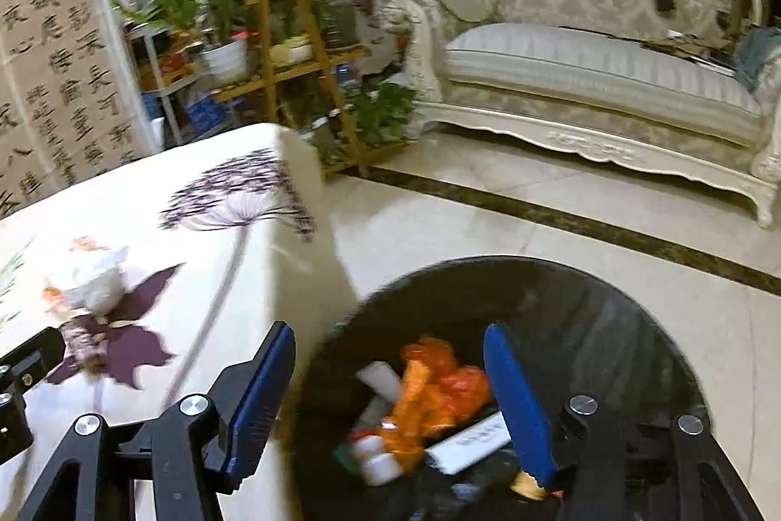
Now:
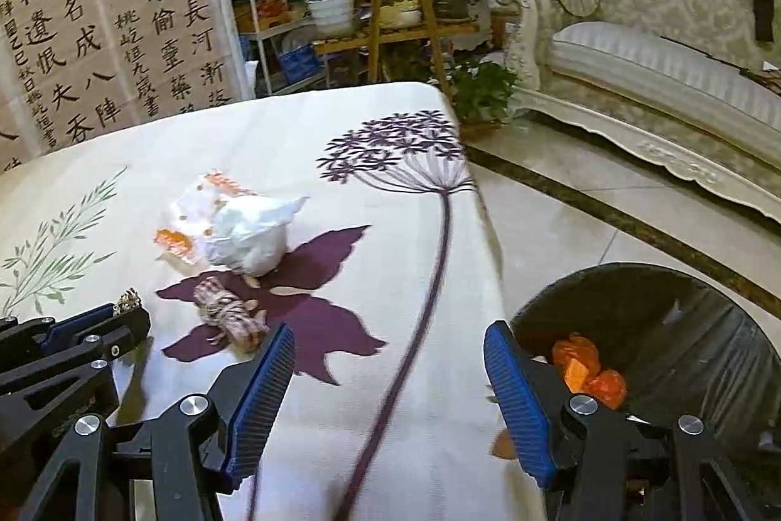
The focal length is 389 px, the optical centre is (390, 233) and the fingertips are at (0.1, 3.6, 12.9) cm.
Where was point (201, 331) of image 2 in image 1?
[68, 361]
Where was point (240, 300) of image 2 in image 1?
[89, 333]
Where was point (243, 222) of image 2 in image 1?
[82, 273]
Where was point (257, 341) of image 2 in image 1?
[95, 362]
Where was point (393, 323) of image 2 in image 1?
[184, 339]
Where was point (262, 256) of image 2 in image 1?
[100, 297]
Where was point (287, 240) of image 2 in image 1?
[124, 283]
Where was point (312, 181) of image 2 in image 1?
[152, 231]
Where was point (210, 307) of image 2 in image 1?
[68, 341]
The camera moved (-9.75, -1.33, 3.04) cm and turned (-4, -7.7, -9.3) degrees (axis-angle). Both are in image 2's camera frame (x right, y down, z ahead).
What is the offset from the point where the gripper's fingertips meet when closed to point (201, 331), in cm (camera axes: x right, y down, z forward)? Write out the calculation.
Same point in image 1: (68, 361)
Lens distortion: too large to triangulate
Depth ≈ 17.8 cm
Right of the camera ≈ -9.7 cm
Down from the camera ≈ 5.0 cm
Offset = (right, down, depth) − fingertips = (-9.7, 5.0, 17.8) − (0.1, 3.6, 12.9) = (-9.8, 1.4, 4.9) cm
Between the fingers? no
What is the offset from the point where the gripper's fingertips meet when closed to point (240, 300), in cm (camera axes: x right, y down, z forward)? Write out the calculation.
Same point in image 1: (89, 333)
Lens distortion: too large to triangulate
Depth ≈ 18.1 cm
Right of the camera ≈ -7.5 cm
Down from the camera ≈ 3.3 cm
Offset = (right, down, depth) − fingertips = (-7.5, 3.3, 18.1) − (0.1, 3.6, 12.9) = (-7.6, -0.3, 5.2) cm
Between the fingers? no
